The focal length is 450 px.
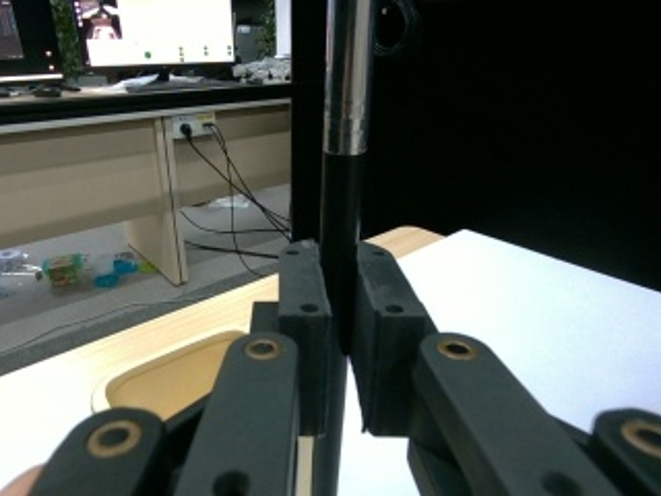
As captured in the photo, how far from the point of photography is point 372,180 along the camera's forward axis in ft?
4.898

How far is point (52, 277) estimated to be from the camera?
177.6 cm

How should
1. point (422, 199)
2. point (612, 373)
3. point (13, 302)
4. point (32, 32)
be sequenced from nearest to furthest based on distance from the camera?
point (612, 373)
point (422, 199)
point (32, 32)
point (13, 302)

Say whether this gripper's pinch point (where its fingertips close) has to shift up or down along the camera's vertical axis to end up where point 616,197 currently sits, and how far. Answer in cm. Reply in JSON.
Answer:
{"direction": "up", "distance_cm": 11.1}

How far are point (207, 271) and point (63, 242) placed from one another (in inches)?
31.51

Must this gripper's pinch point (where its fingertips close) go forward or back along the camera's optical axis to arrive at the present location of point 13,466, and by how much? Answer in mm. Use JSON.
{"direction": "forward", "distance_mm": 158}

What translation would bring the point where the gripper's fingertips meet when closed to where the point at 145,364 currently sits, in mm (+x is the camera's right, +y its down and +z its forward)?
(-87, 47, 88)

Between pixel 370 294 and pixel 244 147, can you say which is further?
pixel 244 147

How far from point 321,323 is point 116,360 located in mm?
379

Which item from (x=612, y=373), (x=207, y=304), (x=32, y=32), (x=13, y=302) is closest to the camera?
(x=612, y=373)

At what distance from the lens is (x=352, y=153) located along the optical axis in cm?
8.8

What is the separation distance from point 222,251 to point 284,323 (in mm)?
2065

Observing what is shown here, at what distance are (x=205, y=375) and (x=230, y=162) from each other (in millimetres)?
1564

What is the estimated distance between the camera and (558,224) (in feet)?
3.487

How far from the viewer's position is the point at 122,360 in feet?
1.290

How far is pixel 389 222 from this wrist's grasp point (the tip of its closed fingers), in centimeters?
138.8

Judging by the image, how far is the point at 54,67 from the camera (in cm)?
158.3

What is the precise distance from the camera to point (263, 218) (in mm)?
2215

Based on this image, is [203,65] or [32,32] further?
[203,65]

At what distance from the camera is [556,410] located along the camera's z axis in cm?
34.0

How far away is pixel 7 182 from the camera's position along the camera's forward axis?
1256mm

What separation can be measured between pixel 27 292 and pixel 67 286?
0.484 ft

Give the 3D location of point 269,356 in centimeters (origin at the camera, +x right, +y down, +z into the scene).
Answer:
(-1.0, 1.7, 6.9)

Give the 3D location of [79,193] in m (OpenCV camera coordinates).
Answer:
(-0.825, -0.180, 1.409)

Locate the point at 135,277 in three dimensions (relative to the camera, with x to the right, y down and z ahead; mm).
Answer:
(-828, 127, 1840)

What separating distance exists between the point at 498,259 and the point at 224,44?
5.454 feet

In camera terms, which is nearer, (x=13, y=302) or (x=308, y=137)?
(x=308, y=137)
